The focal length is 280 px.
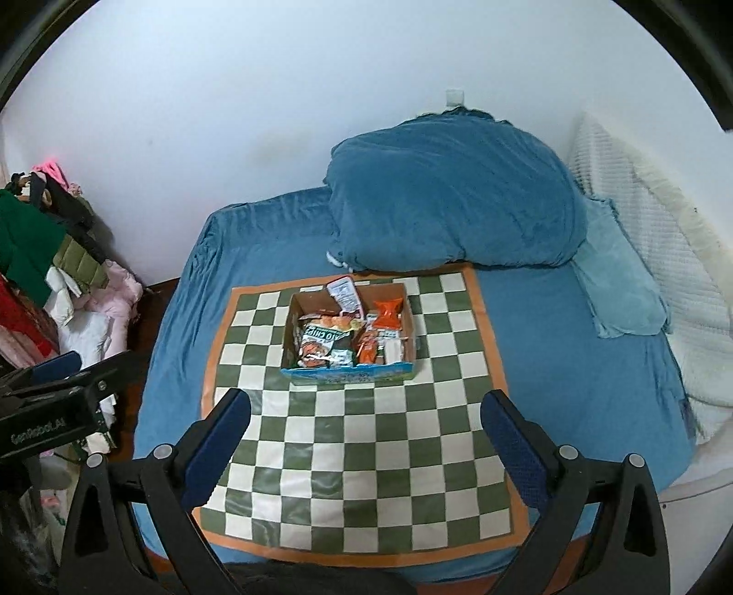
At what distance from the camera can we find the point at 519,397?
64.7 cm

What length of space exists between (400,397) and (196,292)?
862 mm

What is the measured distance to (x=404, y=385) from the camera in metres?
0.723

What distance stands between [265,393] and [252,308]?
327 mm

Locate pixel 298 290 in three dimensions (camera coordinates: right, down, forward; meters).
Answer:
(-0.226, -0.071, 0.958)

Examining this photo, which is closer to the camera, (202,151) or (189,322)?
(189,322)

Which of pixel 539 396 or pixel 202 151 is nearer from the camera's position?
pixel 539 396

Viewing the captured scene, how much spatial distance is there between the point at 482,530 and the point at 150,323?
2.182 meters

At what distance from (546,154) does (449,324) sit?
77.3cm

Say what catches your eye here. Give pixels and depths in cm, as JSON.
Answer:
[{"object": "potato chips bag", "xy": [321, 343], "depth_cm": 73.2}, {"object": "orange packet", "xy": [388, 314], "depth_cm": 80.9}, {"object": "white packet", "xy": [346, 295], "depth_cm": 80.8}, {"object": "green-and-white checkered mat", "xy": [358, 440], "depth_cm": 64.7}, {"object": "cardboard box", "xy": [410, 321], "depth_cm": 72.2}]

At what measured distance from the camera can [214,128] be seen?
3.231ft

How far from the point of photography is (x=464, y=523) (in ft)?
1.570

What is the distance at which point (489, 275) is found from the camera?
891 mm

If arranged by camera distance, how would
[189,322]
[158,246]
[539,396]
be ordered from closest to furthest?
[539,396], [189,322], [158,246]

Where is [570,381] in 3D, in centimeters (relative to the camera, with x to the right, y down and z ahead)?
(58.6, 20.2, 63.4)

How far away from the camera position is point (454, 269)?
930 mm

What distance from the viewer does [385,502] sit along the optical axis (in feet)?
1.775

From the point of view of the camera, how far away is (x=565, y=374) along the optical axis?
652 mm
